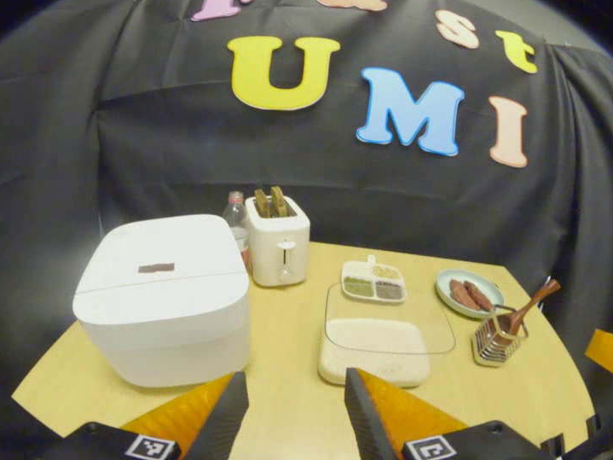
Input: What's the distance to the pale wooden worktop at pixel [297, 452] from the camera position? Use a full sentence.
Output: The range from the camera to the pale wooden worktop at pixel [297, 452] is 25.7 cm.
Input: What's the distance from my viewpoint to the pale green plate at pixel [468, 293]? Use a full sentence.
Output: The estimated depth of the pale green plate at pixel [468, 293] from the camera is 61.9 cm.
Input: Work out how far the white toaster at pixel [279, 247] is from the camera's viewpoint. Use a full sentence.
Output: From where the picture was taken, the white toaster at pixel [279, 247] is about 59.3 cm away.
